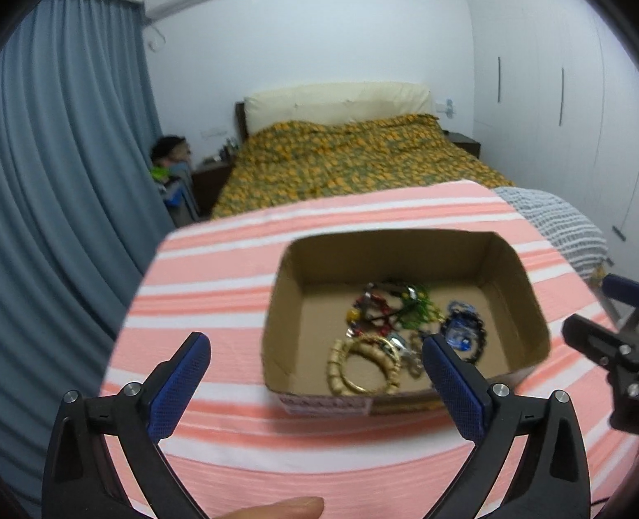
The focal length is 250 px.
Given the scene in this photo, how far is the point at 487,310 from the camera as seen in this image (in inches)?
11.88

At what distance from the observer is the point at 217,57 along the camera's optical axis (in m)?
1.539

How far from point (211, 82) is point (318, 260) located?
2.267 meters

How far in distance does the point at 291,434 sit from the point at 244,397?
7.3cm

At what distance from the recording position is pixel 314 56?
165.5 cm

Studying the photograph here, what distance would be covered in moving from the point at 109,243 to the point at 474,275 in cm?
170.4

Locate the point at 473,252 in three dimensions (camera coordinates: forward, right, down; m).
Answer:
(0.317, 0.221, -0.010)

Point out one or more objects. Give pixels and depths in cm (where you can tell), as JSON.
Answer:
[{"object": "open cardboard box", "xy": [522, 294], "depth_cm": 23.5}, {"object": "black bead bracelet", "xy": [480, 346]}, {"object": "gold bangle", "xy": [370, 386]}]

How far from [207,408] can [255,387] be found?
0.224 ft

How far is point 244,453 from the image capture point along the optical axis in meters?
0.204

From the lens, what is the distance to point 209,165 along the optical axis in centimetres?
206.3

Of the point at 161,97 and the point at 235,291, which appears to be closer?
the point at 235,291

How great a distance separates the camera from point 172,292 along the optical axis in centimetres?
40.6

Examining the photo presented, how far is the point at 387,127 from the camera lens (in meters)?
1.848

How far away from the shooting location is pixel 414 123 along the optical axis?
185.7cm

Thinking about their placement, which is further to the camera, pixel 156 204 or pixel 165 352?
pixel 156 204

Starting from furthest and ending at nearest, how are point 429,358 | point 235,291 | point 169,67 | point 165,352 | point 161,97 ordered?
point 161,97 > point 169,67 > point 235,291 > point 165,352 > point 429,358

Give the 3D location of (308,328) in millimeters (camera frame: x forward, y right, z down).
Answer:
(325, -14, 91)
